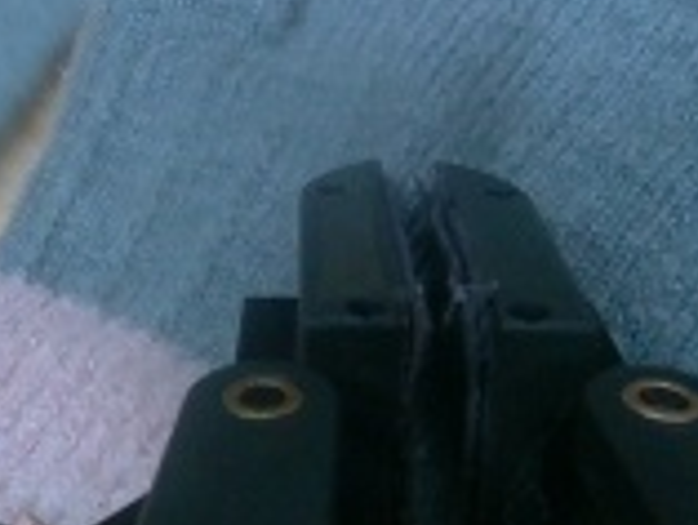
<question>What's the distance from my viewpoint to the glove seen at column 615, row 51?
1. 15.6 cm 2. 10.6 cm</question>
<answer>2</answer>
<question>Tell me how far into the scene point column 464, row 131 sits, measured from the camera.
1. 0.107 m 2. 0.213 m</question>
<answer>1</answer>
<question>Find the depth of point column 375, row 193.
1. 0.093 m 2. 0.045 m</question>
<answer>1</answer>
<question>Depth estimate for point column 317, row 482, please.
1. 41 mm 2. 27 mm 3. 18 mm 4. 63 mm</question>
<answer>4</answer>
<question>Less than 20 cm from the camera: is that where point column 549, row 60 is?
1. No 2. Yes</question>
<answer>2</answer>
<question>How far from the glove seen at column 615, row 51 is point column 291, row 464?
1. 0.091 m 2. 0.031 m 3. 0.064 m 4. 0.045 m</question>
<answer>3</answer>
